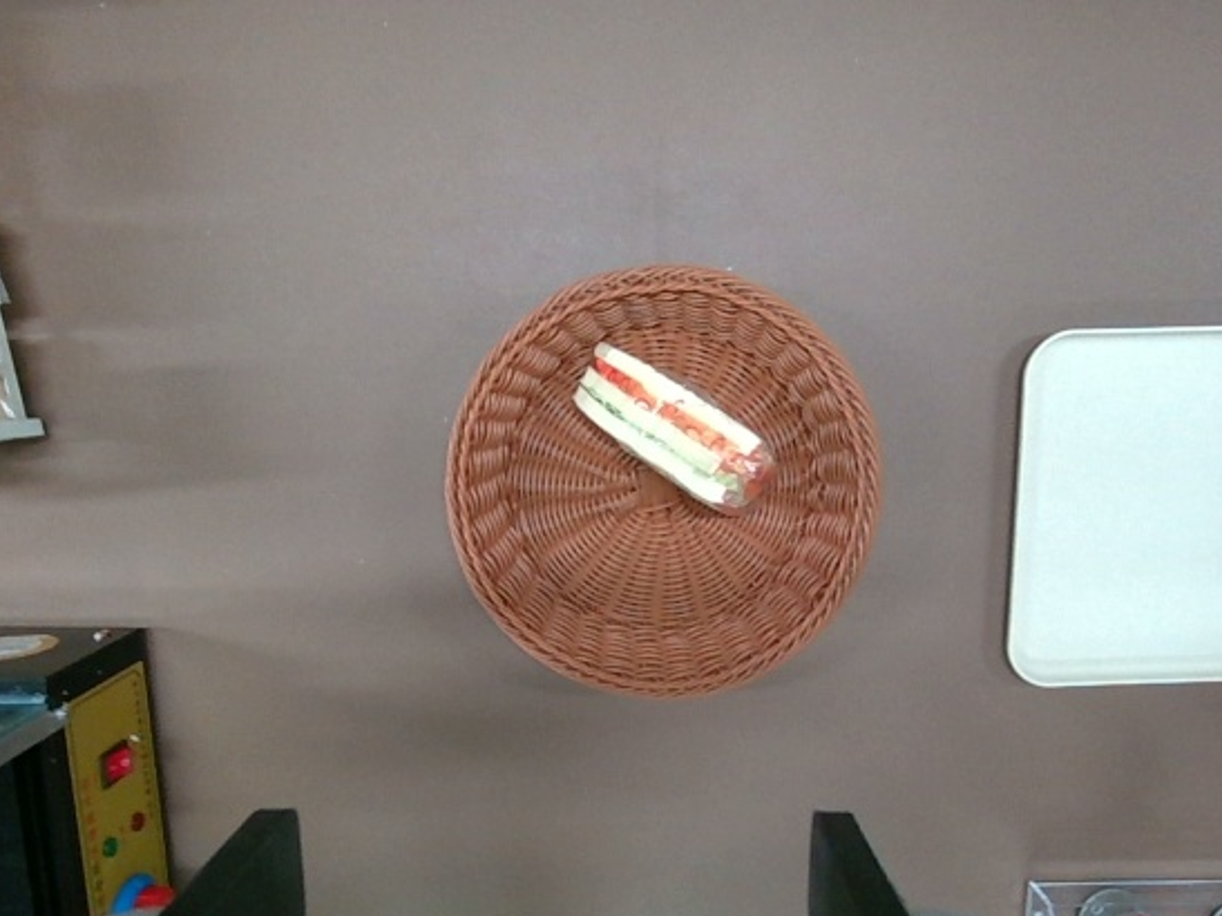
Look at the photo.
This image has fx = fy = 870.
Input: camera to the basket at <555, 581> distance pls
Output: The camera is 64.1 cm from the basket at <555, 581>.
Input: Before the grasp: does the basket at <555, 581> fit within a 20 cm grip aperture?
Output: No.
